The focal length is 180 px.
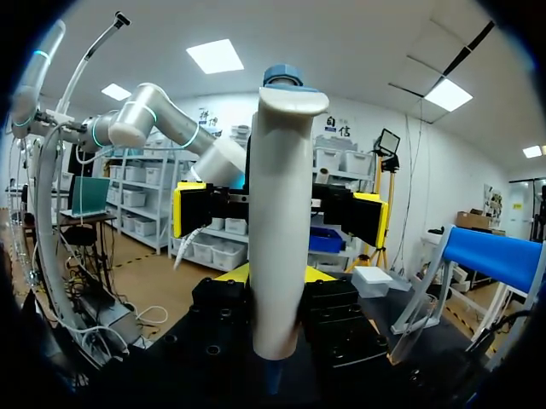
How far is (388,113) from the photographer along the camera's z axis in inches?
84.69

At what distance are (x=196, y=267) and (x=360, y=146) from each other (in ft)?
8.86

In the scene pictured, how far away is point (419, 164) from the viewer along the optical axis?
6.871 ft

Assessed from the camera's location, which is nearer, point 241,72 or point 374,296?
point 374,296

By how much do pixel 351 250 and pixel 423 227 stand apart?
1474 millimetres

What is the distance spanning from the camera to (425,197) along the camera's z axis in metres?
2.08

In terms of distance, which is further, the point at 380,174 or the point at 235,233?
the point at 235,233

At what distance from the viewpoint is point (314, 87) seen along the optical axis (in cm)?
215.8

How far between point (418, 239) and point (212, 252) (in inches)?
114.59

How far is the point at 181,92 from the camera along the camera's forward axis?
2.44 metres

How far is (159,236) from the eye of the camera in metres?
2.14

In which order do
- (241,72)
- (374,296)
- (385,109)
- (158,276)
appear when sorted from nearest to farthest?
(374,296), (158,276), (241,72), (385,109)

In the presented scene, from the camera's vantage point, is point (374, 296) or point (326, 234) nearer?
point (374, 296)

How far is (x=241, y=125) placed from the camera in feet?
6.41

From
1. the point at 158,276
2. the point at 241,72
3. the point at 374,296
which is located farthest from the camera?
the point at 241,72

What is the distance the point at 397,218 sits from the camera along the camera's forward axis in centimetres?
213.0

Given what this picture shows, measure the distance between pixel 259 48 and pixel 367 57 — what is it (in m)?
1.18

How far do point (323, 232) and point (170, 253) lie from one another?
2077mm

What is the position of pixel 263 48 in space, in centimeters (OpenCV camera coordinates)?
(-15.1, -167.9, 148.0)

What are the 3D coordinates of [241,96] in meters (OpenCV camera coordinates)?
(-0.567, -1.637, 2.489)

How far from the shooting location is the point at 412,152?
2.09 metres

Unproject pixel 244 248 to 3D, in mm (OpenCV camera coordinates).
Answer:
(-403, 607, 2166)

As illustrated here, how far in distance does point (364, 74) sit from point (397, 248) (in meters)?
2.39
